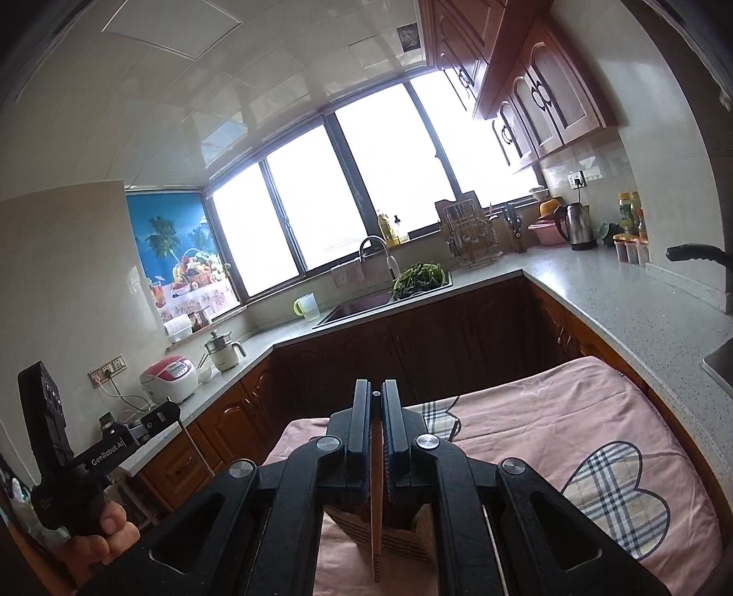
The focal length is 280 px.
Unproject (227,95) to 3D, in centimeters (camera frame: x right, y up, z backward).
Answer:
(-84.4, 127.9, -110.9)

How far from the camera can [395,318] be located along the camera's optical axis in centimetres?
138.5

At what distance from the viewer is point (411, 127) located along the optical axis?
5.634ft

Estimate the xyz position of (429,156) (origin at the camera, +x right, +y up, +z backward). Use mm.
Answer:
(403, 1127, -1763)

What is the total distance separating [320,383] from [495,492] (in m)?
1.642

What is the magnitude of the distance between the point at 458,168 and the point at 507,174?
35.7 centimetres

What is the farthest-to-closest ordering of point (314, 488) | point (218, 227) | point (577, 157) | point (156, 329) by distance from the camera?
point (218, 227)
point (156, 329)
point (577, 157)
point (314, 488)

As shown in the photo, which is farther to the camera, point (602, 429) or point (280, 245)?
point (280, 245)

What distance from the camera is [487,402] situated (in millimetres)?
533

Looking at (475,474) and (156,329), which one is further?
(156,329)

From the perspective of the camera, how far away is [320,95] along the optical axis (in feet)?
5.104

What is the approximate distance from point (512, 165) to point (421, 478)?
185.8 centimetres

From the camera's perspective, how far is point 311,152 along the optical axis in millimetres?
1936

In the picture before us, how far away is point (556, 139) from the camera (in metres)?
0.755

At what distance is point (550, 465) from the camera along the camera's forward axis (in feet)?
1.044

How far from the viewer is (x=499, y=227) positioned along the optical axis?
148.2 centimetres

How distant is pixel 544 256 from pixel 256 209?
2.188 metres

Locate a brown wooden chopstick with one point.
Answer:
(377, 518)
